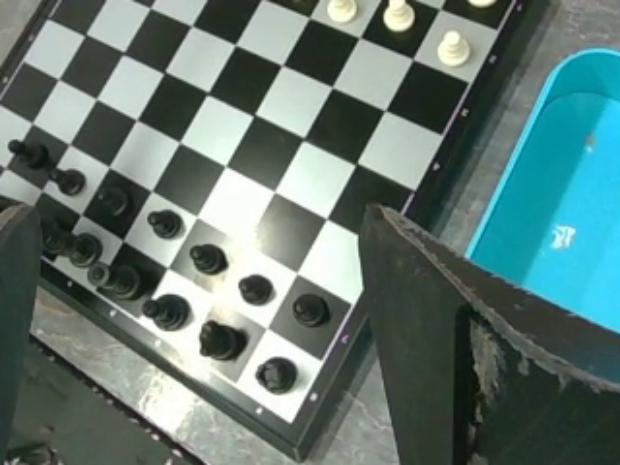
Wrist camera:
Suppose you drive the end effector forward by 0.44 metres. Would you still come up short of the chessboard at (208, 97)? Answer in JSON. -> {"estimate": false}
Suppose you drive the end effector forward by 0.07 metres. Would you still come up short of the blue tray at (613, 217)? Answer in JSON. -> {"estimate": true}
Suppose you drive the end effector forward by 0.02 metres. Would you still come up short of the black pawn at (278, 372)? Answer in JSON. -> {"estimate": true}
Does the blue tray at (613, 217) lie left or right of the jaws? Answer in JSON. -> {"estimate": "right"}
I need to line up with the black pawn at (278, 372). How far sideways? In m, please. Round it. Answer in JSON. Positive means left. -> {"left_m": -0.04}
